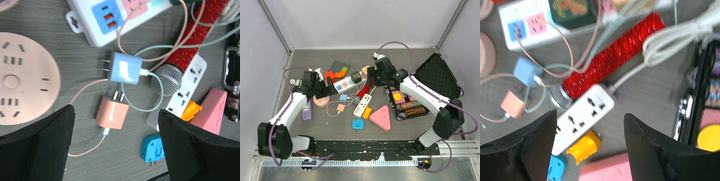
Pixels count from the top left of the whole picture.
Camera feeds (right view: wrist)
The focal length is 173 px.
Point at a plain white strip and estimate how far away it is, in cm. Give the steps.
Location: (583, 114)
Edges: (569, 109), (588, 130)
Size in pixels = √((588 − 569)² + (130 − 109)²) = 28 px
Actual size ≈ 5.0 cm
Depth = focal length × actual size ÷ size in pixels = 173 × 5.0 ÷ 28 = 30.9 cm
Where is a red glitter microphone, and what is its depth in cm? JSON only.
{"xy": [611, 56], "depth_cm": 27.4}
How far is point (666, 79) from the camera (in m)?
0.289
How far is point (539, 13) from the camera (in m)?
0.298
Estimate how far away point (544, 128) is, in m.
0.115
